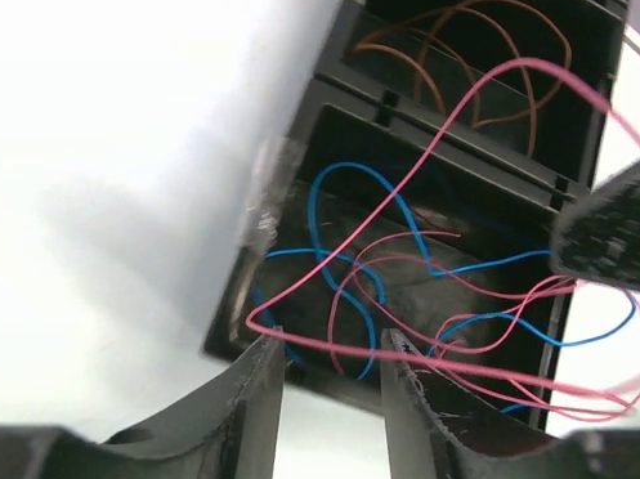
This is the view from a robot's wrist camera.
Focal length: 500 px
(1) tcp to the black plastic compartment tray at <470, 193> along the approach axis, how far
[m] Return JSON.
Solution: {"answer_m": 0.098}
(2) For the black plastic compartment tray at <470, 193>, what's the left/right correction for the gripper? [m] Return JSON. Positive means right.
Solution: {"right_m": 0.064}
